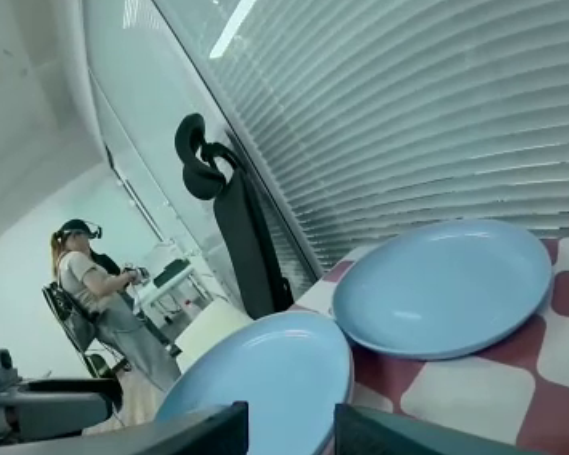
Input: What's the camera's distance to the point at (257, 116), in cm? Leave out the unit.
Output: 58.5
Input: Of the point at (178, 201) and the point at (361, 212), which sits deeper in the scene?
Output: point at (178, 201)
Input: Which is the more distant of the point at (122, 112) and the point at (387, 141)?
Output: point at (122, 112)
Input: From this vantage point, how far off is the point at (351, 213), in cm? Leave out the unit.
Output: 52.5
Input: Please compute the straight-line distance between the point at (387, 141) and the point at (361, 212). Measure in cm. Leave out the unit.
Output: 16.1
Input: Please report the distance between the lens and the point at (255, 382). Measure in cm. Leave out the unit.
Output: 24.7
